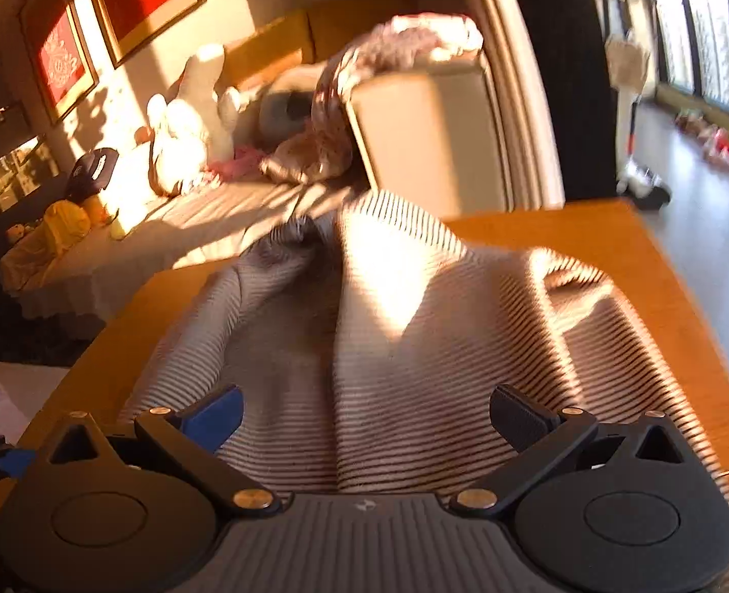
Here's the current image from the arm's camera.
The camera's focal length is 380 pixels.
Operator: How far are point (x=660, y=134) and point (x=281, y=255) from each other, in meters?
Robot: It comes to 2.735 meters.
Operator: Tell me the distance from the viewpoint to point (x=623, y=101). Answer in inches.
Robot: About 40.6 inches from the camera.
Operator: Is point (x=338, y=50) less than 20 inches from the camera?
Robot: no
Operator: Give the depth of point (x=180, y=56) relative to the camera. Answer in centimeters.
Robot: 138.3 centimeters or so.
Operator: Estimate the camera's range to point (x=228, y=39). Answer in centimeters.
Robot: I'd say 130.0 centimeters.
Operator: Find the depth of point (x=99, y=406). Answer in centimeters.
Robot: It's roughly 27.2 centimeters from the lens.
